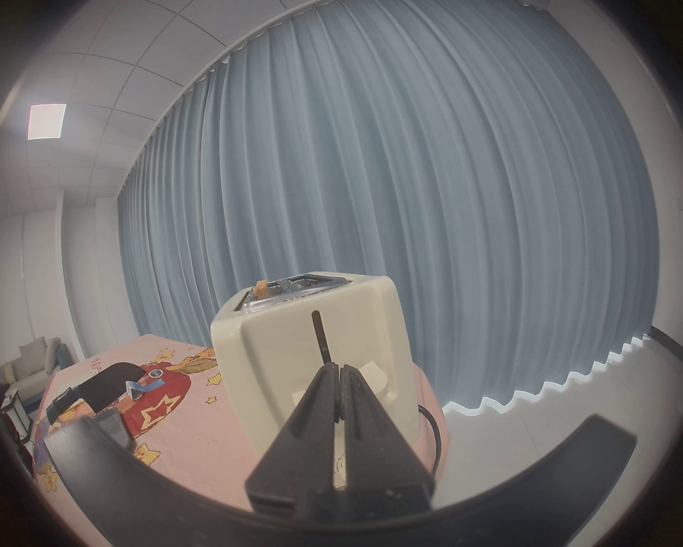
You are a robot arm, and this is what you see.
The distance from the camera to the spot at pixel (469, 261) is 0.652 m.
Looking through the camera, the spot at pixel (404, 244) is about 0.749 m away.
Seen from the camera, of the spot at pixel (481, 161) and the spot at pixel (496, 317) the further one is the spot at pixel (496, 317).
